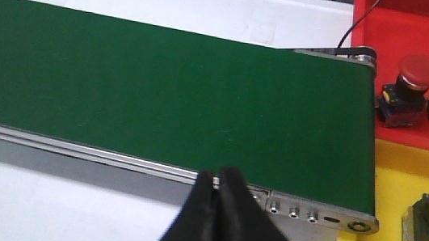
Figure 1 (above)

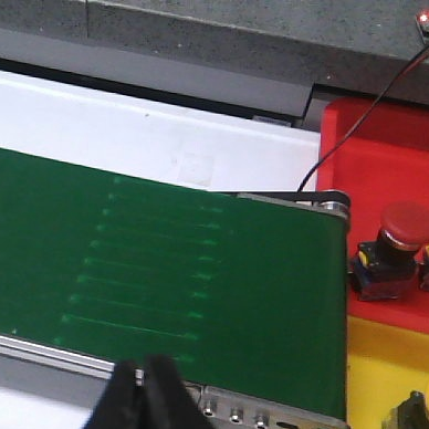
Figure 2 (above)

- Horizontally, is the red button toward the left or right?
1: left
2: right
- 2
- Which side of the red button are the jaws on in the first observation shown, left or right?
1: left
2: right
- 1
